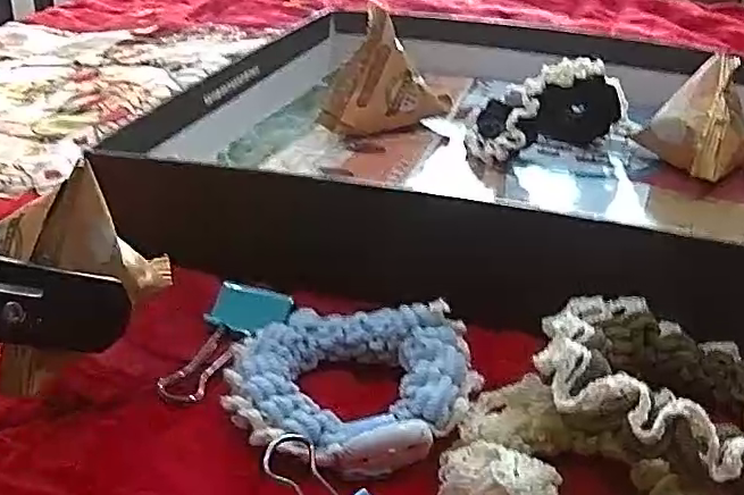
Prompt: Is the light blue crocheted scrunchie wider than a width of 0.1 m?
Response: no

Prompt: Against the light blue crocheted scrunchie, is the blue metal binder clip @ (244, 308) positioned right or left in this shot?
Response: left

